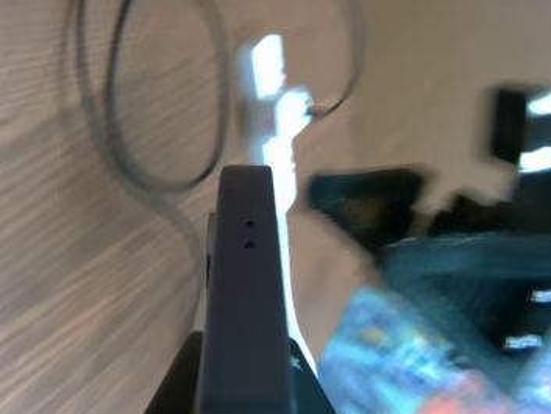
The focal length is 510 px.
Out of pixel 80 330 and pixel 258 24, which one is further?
pixel 258 24

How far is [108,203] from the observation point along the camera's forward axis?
1.239 ft

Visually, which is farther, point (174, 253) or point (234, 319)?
point (174, 253)

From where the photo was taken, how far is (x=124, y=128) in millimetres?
383

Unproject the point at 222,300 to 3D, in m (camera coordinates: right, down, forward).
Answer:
(-0.008, 0.014, 0.075)

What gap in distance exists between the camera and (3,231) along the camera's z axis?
29.8 cm

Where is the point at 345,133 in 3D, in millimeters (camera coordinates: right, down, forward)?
(123, -130, 899)

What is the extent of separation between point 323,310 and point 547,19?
56.9 cm

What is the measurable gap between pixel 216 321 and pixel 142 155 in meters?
0.35

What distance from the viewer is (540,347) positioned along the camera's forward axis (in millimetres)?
203

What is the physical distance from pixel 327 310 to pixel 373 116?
13.99 inches

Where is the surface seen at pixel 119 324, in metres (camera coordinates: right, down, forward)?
(-0.125, 0.093, 0.403)

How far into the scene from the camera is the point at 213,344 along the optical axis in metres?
0.07

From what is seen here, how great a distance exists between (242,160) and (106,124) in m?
0.21

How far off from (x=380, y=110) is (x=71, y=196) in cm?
67.9

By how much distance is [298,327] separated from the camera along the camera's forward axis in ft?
2.54

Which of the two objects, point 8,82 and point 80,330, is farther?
point 80,330

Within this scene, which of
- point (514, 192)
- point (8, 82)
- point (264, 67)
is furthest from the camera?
point (264, 67)

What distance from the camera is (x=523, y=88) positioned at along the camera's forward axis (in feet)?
0.84

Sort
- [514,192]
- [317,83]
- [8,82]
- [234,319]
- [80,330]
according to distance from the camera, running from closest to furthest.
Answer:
[234,319] < [514,192] < [8,82] < [80,330] < [317,83]

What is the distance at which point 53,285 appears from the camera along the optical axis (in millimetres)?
337

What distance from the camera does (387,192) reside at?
294 millimetres

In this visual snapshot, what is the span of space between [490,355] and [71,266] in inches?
10.63
